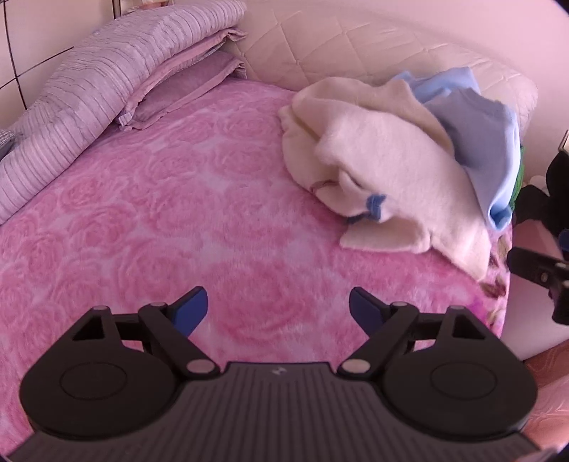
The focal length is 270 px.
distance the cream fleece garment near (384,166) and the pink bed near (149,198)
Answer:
383 millimetres
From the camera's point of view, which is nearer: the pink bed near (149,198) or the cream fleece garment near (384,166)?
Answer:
The cream fleece garment
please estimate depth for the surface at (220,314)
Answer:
293 millimetres
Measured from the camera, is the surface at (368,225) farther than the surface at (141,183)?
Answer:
No
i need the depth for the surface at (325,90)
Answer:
554 millimetres
